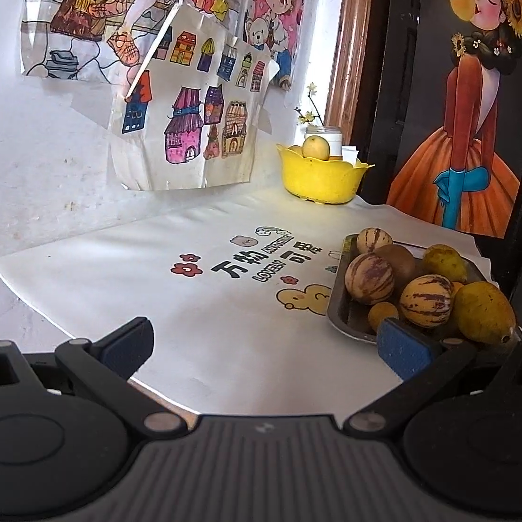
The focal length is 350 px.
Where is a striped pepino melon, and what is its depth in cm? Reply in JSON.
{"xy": [368, 273], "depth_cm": 30.4}
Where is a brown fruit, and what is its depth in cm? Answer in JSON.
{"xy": [402, 263], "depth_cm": 35.5}
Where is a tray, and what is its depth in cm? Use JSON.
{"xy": [339, 312], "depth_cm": 28.0}
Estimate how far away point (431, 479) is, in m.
0.042
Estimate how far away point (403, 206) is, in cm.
107.5
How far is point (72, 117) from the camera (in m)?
0.309
